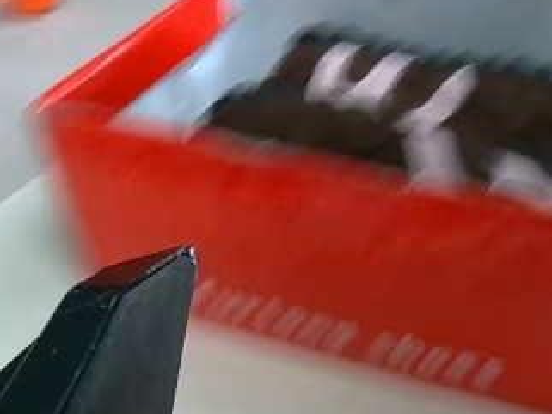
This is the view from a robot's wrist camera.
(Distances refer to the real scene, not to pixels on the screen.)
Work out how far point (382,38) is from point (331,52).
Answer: Straight line: 0.025 m.
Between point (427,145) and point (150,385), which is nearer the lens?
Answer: Point (150,385) is nearer.
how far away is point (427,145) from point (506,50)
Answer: Estimated: 0.071 m.
